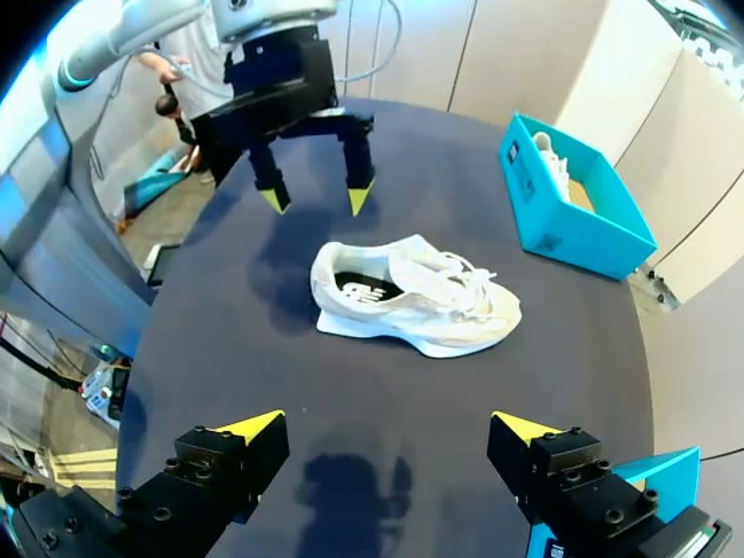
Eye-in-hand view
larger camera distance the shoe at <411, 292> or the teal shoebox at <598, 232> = teal shoebox
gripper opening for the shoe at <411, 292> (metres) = 0.12
